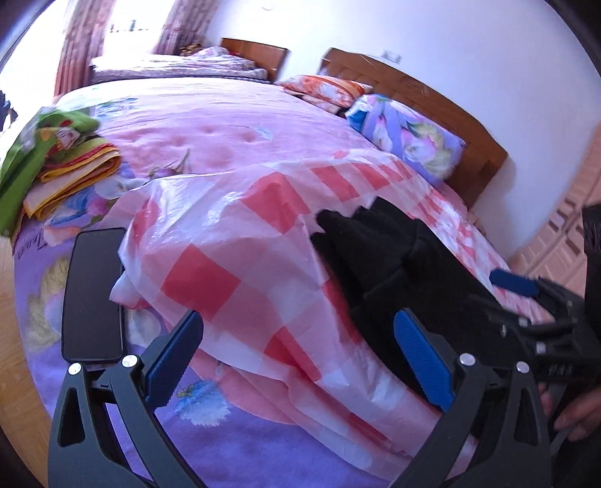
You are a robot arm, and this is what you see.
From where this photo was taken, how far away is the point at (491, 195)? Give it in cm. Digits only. 133.5
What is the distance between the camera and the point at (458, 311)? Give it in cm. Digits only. 20.4
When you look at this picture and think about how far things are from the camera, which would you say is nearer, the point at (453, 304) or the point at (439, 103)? point at (453, 304)
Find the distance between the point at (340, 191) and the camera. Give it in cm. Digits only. 28.2
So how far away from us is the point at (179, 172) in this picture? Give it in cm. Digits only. 36.2
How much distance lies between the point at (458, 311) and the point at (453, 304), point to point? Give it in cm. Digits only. 1.1
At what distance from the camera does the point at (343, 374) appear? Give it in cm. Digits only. 15.8
